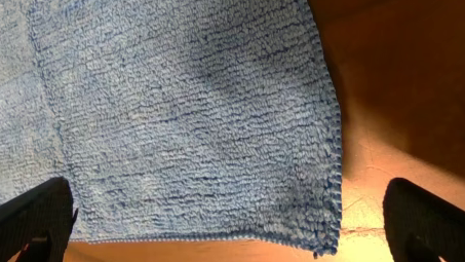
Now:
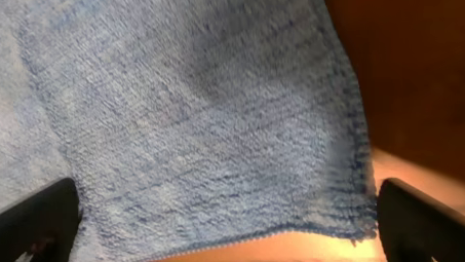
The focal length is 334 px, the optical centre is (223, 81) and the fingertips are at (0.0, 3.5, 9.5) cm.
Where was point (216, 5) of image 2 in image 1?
[216, 20]
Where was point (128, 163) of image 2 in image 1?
[115, 150]
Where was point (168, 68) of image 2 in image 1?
[164, 69]
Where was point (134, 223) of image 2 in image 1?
[114, 205]
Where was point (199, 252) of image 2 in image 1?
[169, 241]
